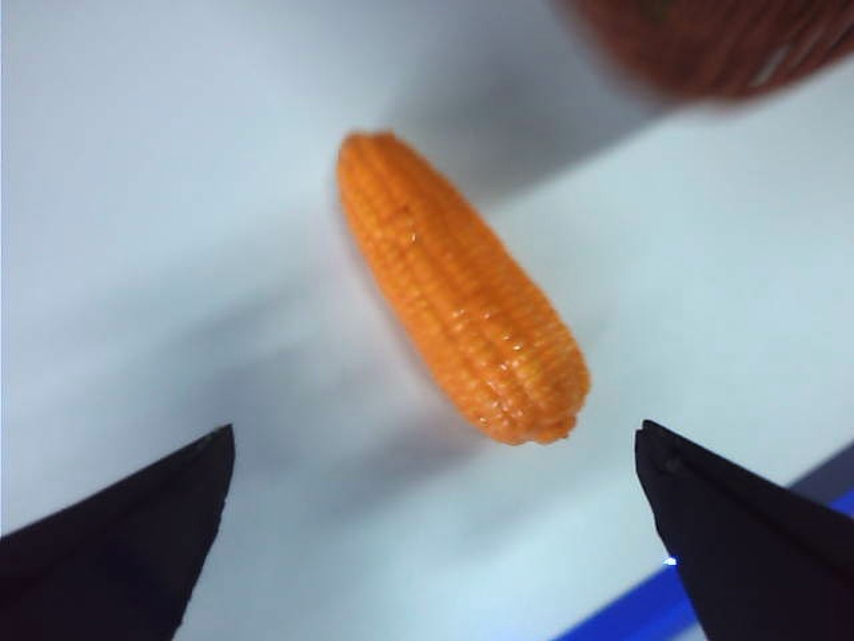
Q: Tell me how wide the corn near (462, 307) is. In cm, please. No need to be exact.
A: 5cm
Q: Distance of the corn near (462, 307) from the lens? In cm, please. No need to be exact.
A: 20cm
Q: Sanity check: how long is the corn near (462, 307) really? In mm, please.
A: 134mm
